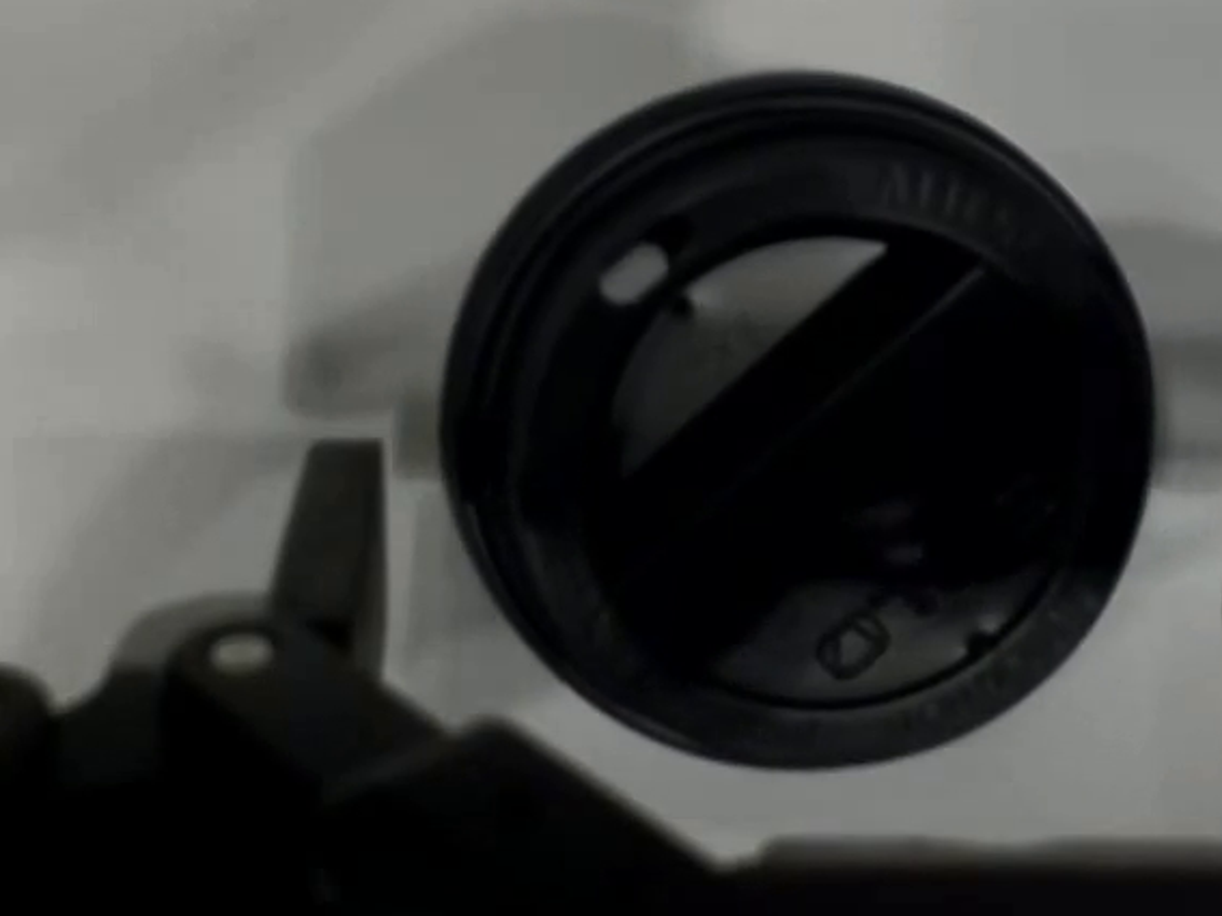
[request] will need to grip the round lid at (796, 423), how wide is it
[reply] It's about 7.4 cm across.
